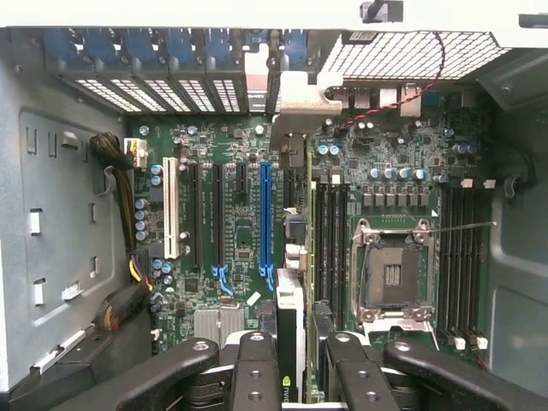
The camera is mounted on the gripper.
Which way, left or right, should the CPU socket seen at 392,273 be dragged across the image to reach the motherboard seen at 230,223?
left

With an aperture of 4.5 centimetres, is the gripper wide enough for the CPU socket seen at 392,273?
no

